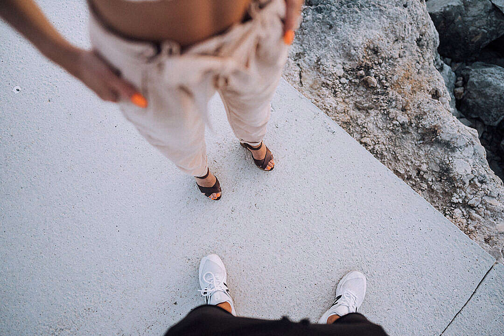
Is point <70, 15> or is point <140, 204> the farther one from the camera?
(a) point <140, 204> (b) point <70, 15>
b
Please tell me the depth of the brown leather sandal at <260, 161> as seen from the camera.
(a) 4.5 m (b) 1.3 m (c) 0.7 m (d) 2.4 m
b
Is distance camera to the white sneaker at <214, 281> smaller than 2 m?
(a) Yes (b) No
a
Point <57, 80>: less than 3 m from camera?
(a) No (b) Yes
b
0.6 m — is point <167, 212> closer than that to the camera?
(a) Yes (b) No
b
